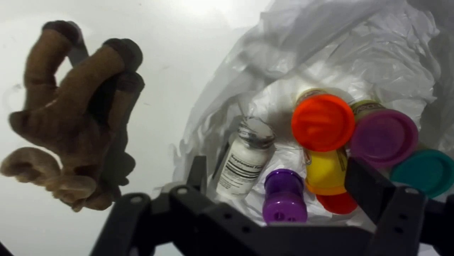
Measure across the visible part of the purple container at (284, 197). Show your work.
True size ≈ 4.1 cm
Edge pixels: (264, 197), (303, 195)
Size in pixels = √((303 − 264)² + (197 − 195)²) = 39 px
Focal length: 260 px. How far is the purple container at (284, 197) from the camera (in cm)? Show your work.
Distance = focal length × true size / size in pixels = 260 × 4.1 / 39 = 27.3 cm
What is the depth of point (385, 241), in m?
0.078
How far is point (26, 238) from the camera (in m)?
0.444
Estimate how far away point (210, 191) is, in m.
0.286
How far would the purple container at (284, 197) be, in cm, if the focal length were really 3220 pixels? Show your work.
Distance = focal length × true size / size in pixels = 3220 × 4.1 / 39 = 338.5 cm
